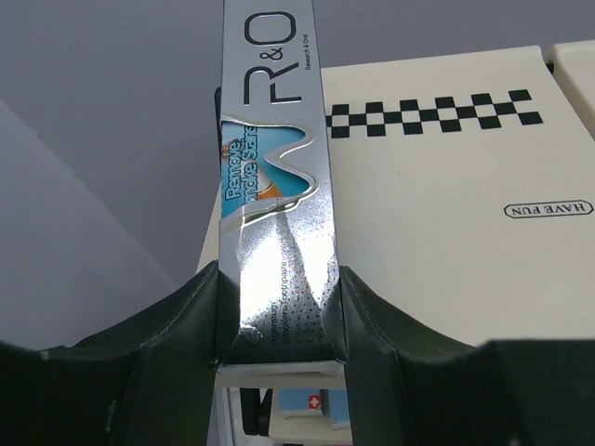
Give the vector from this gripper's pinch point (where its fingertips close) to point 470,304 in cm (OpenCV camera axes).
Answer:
(8.4, 1.6, 1.6)

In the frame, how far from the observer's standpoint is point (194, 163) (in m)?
0.418

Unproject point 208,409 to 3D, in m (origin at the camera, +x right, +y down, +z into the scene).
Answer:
(-0.027, 0.055, 0.108)

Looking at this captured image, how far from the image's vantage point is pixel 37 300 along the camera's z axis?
0.284m

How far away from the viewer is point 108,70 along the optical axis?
1.045 ft

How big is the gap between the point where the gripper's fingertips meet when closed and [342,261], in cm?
4.9

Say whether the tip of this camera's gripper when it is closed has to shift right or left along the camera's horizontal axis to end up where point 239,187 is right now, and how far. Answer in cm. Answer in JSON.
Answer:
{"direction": "left", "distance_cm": 1.8}

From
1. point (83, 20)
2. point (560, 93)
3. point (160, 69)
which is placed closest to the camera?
point (560, 93)

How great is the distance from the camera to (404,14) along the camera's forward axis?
1.046ft

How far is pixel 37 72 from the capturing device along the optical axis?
306 millimetres

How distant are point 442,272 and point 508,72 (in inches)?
7.01

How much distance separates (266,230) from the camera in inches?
5.48

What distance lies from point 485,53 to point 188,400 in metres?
0.309

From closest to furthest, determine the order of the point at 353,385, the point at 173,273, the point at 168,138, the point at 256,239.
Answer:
the point at 353,385
the point at 256,239
the point at 168,138
the point at 173,273

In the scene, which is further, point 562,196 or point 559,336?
point 562,196

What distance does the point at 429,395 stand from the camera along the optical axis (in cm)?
4.7

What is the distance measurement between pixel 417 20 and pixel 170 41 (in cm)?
21.9

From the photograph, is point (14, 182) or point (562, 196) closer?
point (562, 196)

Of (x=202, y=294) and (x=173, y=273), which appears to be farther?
(x=173, y=273)

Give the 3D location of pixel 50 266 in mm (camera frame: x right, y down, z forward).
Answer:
(-216, 34, 312)

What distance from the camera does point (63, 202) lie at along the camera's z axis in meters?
0.359

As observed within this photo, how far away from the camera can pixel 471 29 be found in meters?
0.330

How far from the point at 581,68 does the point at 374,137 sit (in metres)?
0.156

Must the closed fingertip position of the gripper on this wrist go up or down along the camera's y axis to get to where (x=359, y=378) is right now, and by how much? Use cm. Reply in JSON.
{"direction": "down", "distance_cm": 1.8}

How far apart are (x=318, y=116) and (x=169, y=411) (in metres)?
0.125

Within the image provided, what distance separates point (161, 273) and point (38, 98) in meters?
0.295

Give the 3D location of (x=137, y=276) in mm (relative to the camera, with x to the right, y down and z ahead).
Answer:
(-211, 63, 469)
